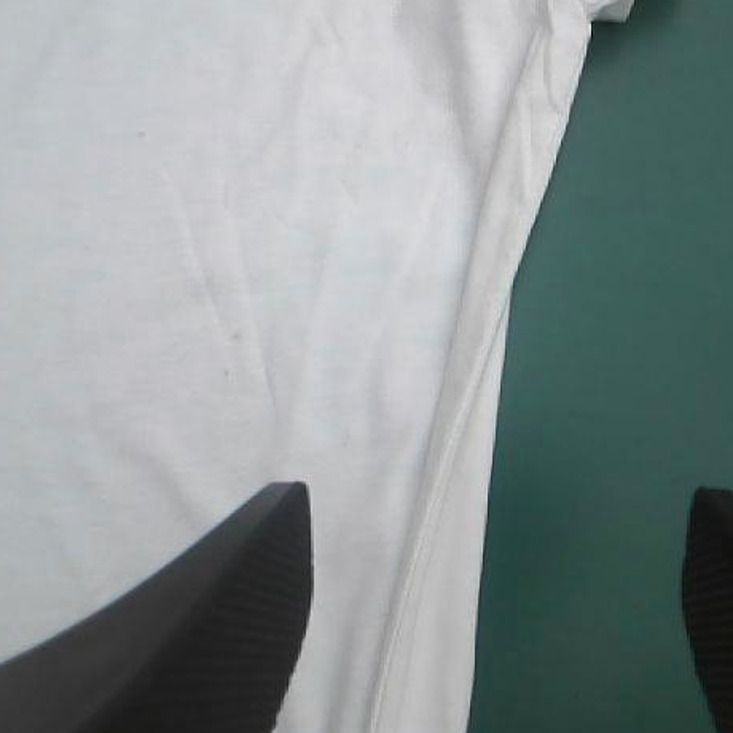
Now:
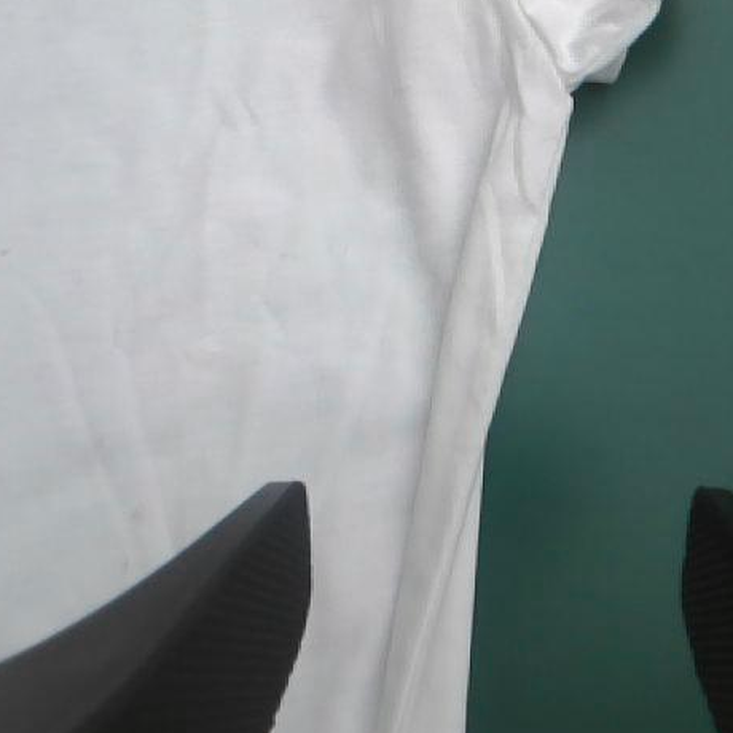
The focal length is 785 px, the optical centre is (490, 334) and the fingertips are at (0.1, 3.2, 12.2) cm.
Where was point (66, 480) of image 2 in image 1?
[183, 308]
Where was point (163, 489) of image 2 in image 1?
[258, 319]
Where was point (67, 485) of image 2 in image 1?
[184, 312]
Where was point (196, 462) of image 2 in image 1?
[284, 300]
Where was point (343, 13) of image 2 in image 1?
out of view
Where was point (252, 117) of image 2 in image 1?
[338, 39]
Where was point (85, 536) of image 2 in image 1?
[196, 351]
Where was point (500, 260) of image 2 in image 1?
[528, 147]
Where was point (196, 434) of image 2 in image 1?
[285, 278]
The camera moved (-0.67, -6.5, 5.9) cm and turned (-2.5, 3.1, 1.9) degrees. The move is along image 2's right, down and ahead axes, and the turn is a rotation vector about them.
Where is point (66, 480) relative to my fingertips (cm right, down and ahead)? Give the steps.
Match in image 1: (183, 308)
Lens distortion: small
Without the rotation = (183, 308) rotated by (2.5, -3.1, -1.9) degrees = (131, 284)
Shift in y = 284 − 480 = -196 px
Pixels from centre = 284 − 334 = -50 px
Depth = (focal length × move down − pixels from centre × move ahead) / shift = (785 × (-6.5) − (-50) × 5.9) / (-196) = (-5102.5 − (-295)) / (-196) = -4807.5 / (-196) = 24.5 cm
Right of the camera = (x − centre x) × depth / focal length = (66 − 490) × 24.5 / 785 = -13.2 cm
Down from the camera = (y − centre y) × depth / focal length = (480 − 334) × 24.5 / 785 = 4.6 cm
Offset = (right, down, depth) − fingertips = (-13.2, 4.6, 24.5) − (0.1, 3.2, 12.2) = (-13.3, 1.4, 12.3) cm
If I closed now, would that point be between the fingertips? no
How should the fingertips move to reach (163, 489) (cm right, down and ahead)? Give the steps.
Match in image 1: (258, 319)
Lens distortion: small
Without the rotation = (258, 319) rotated by (2.5, -3.1, -1.9) degrees = (210, 293)
Shift in y = 293 − 489 = -196 px
Pixels from centre = 293 − 334 = -41 px
Depth = (focal length × move down − pixels from centre × move ahead) / shift = (785 × (-6.5) − (-41) × 5.9) / (-196) = (-5102.5 − (-241.9)) / (-196) = -4860.6 / (-196) = 24.8 cm
Right of the camera = (x − centre x) × depth / focal length = (163 − 490) × 24.8 / 785 = -10.3 cm
Down from the camera = (y − centre y) × depth / focal length = (489 − 334) × 24.8 / 785 = 4.9 cm
Offset = (right, down, depth) − fingertips = (-10.3, 4.9, 24.8) − (0.1, 3.2, 12.2) = (-10.4, 1.7, 12.6) cm
If I closed now, would that point be between the fingertips? no
